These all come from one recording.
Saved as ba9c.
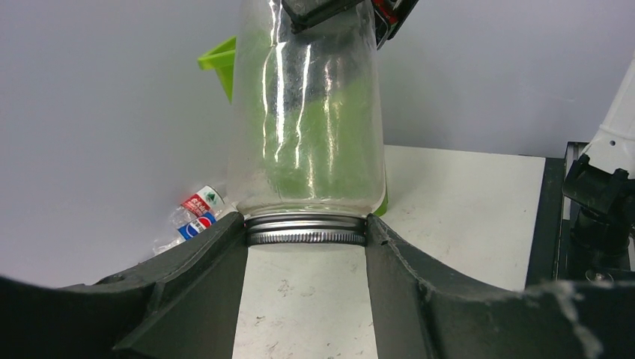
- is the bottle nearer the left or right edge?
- left
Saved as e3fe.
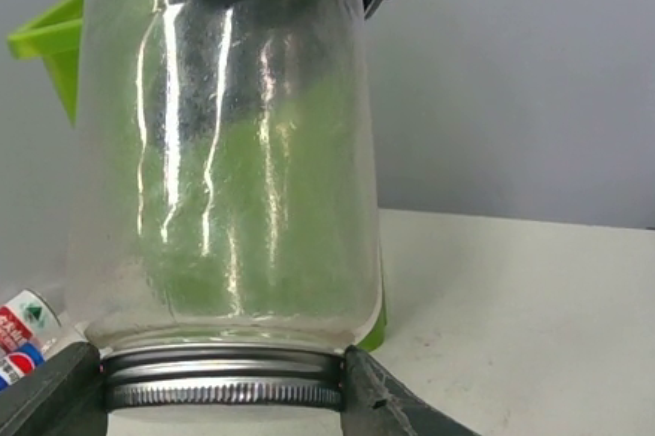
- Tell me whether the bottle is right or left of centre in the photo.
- left
